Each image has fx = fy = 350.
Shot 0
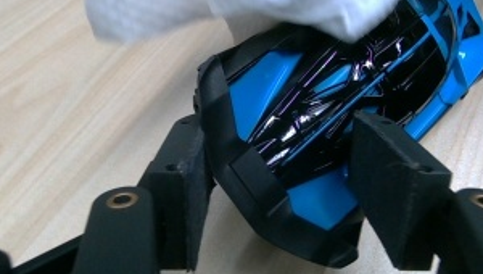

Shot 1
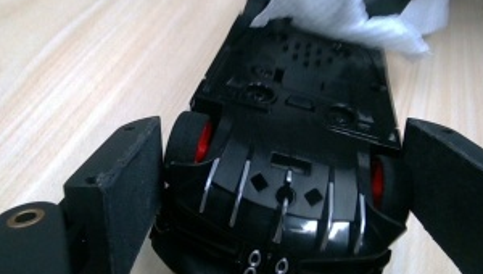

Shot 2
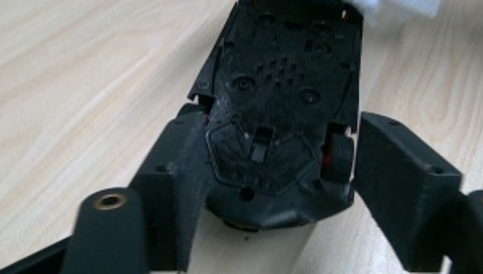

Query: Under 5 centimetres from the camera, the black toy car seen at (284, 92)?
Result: no
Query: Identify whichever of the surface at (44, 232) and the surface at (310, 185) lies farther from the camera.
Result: the surface at (44, 232)
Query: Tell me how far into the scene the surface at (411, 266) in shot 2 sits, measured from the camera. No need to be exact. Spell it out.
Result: seven centimetres
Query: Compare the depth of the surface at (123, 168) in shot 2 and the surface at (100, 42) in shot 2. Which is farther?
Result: the surface at (100, 42) in shot 2
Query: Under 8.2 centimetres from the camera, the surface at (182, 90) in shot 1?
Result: no
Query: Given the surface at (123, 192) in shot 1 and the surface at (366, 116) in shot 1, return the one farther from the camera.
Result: the surface at (366, 116) in shot 1
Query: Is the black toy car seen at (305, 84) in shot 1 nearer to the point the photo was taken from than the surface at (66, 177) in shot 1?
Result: yes
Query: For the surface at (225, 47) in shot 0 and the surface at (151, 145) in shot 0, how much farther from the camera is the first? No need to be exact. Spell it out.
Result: three centimetres
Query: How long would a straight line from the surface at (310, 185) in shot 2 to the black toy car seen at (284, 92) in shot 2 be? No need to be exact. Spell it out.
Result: four centimetres
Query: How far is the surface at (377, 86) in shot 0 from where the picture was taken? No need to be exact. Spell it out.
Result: ten centimetres
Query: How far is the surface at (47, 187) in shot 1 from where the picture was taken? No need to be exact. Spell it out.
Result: thirteen centimetres
